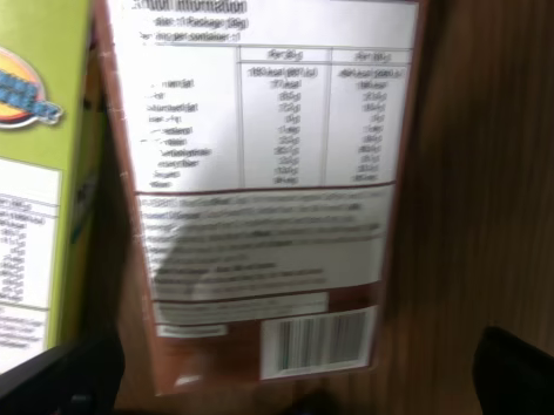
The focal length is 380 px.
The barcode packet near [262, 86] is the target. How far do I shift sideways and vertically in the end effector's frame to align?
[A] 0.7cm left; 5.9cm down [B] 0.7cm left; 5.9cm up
[B]
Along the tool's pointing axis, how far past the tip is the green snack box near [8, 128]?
1.7cm
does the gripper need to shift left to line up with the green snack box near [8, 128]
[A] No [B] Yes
[B]
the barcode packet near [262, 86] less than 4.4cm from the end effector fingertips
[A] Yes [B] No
[B]
